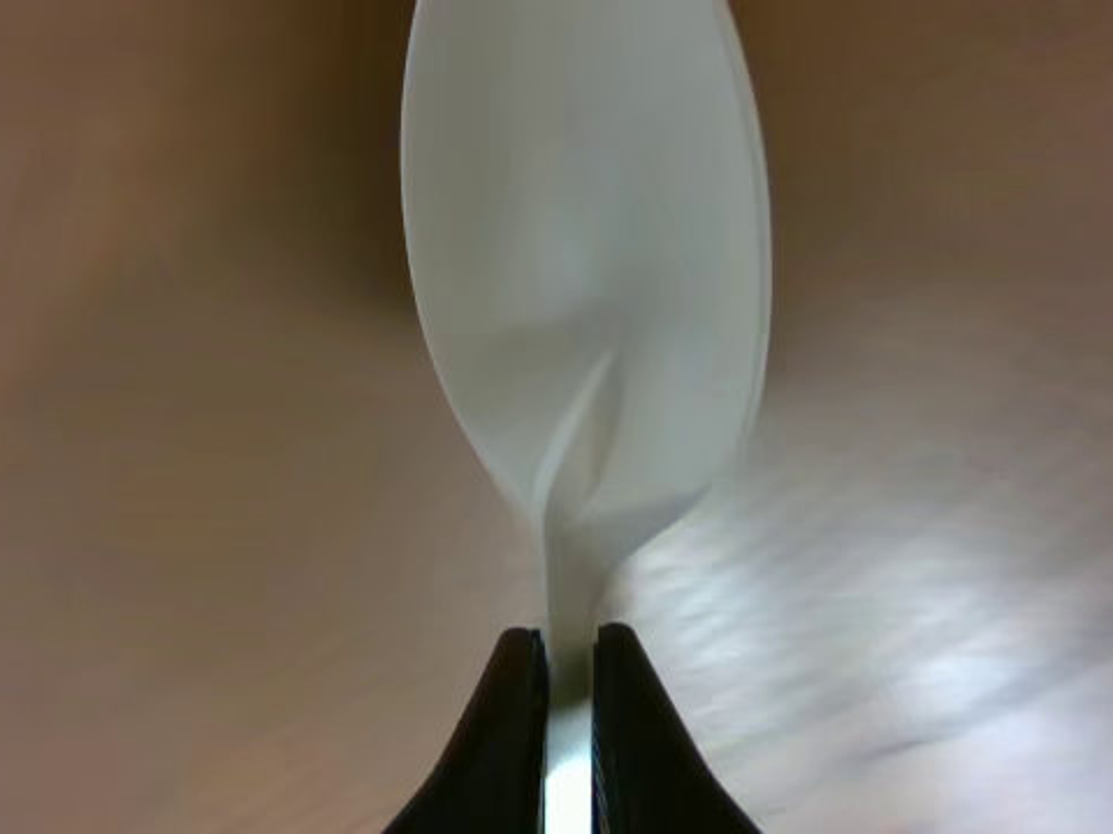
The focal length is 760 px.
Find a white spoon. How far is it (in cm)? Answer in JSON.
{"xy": [587, 195], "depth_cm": 12.4}
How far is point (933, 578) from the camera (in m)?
0.13
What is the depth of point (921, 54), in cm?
10.9
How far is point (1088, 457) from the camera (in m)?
0.12
